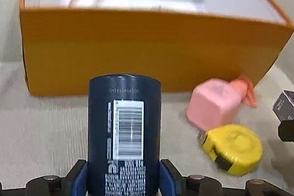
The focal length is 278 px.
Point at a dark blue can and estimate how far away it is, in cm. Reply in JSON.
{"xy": [124, 149], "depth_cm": 12.7}
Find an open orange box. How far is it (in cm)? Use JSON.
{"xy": [146, 46], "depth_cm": 24.8}
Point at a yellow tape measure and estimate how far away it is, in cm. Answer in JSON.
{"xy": [233, 147], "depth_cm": 23.2}
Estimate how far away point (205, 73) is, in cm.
29.6
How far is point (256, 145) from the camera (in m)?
0.238
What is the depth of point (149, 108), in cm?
13.3
